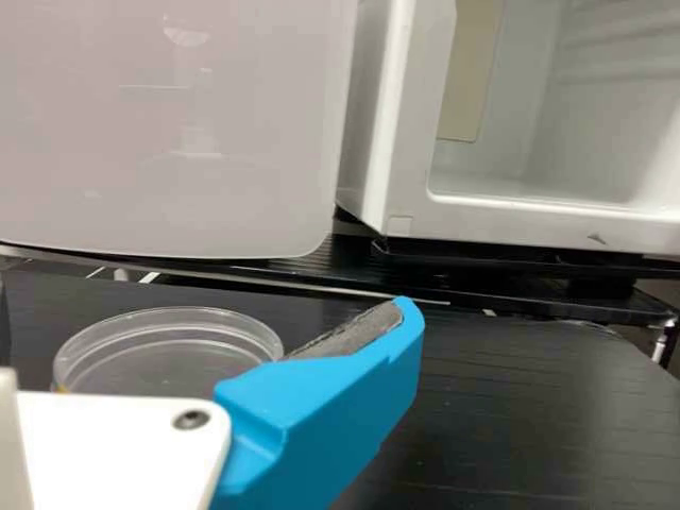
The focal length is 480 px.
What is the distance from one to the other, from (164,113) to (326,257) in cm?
17.5

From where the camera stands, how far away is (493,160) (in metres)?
0.693

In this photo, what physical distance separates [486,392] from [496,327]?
3.21 inches

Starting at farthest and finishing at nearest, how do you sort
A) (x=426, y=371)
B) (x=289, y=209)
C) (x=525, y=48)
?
(x=525, y=48), (x=289, y=209), (x=426, y=371)

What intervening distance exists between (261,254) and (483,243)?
0.604 feet

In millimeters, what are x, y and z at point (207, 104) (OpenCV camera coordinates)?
(-94, -107, 342)

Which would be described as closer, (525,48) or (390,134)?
(390,134)

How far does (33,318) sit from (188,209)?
0.127m

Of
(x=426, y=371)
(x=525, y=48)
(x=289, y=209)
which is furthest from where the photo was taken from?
(x=525, y=48)

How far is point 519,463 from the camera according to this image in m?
0.205

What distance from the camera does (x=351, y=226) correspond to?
1.564ft

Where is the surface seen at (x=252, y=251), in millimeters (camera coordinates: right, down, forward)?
(-70, -2, 382)

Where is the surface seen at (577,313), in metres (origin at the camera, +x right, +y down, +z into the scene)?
(0.192, 0.048, 0.390)

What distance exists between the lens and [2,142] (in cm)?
34.3

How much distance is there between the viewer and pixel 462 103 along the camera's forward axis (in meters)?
0.659

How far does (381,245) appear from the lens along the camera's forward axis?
384 mm

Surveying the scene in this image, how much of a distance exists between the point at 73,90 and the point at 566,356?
1.221 ft

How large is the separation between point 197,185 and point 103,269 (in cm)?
10.7

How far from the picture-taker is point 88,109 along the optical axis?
1.115 ft

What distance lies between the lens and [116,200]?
14.20 inches

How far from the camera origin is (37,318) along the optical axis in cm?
28.6

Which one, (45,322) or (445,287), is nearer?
(45,322)

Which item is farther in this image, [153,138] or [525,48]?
[525,48]
